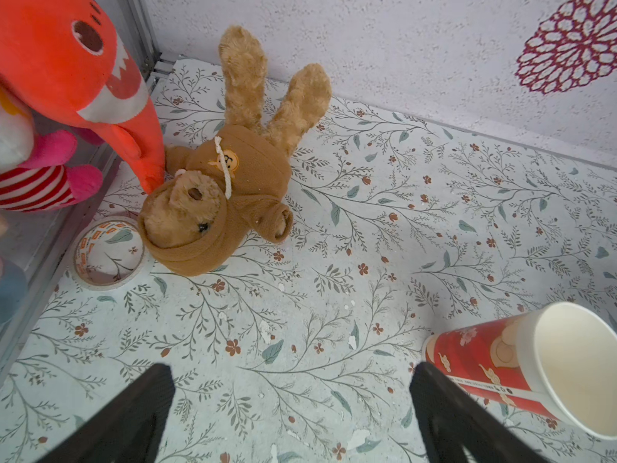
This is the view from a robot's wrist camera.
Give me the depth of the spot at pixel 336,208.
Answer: 408 mm
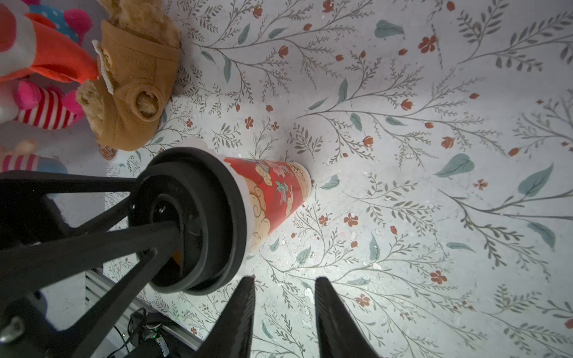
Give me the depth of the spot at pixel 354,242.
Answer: 257 mm
